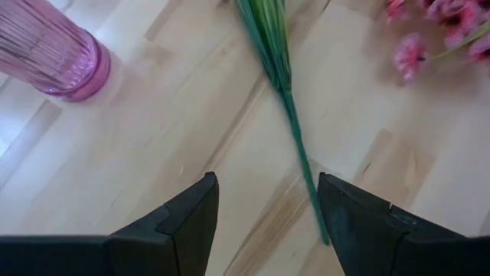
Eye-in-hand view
Q: Rotate the picture 90 degrees clockwise: which edge, top or bottom, is the pink vase now closer to?
A: top
Q: If this picture were projected onto a translucent screen, which side would the pink vase be on for someone watching from behind it: right or left?
A: right
